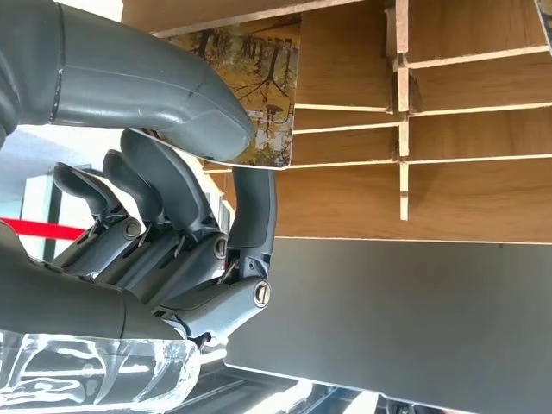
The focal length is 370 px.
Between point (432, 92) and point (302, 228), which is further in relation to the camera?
point (302, 228)

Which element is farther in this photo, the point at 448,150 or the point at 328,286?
the point at 328,286

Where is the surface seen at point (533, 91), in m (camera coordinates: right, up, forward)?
(0.093, 0.042, 0.144)

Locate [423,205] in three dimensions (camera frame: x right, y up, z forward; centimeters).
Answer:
(8.5, 0.1, 22.4)

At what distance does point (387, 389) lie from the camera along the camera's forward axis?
268 millimetres

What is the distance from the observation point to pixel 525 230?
20.2 centimetres

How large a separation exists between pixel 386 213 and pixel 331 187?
0.127 feet

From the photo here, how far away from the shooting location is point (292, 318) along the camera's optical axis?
0.312m

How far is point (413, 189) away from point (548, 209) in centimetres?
6.4

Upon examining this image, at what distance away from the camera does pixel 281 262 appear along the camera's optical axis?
34.0 cm

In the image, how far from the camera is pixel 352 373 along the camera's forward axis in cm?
27.9

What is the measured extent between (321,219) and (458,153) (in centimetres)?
9.5

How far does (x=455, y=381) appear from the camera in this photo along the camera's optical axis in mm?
258

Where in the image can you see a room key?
(258, 85)

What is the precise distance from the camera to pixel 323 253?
1.088ft

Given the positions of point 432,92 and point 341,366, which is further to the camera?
point 341,366

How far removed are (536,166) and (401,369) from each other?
0.158 meters

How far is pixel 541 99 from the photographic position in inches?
5.60
